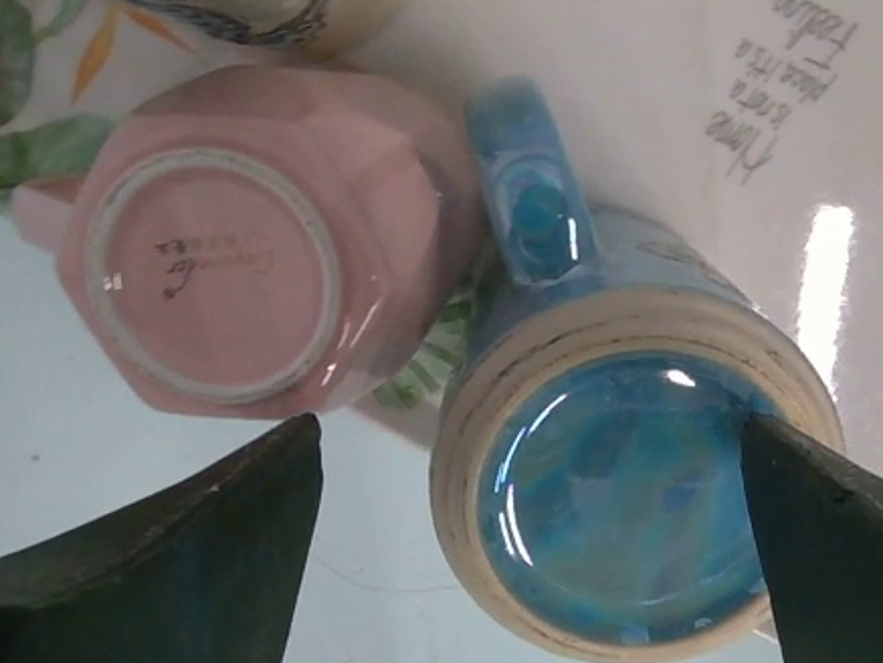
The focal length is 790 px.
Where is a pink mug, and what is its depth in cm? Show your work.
Location: (265, 239)
Opposite edges: (177, 88), (376, 385)
Apparent size = √((376 − 177)² + (385 − 88)²) = 358 px
Actual size ≈ 6.9 cm
Distance = focal length × actual size / apparent size = 790 × 6.9 / 358 = 15.2 cm
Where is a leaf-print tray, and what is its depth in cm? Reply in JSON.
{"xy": [45, 61], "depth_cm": 23.6}
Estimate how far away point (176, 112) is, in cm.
14.1
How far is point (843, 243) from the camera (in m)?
0.257
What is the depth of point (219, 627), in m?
0.103
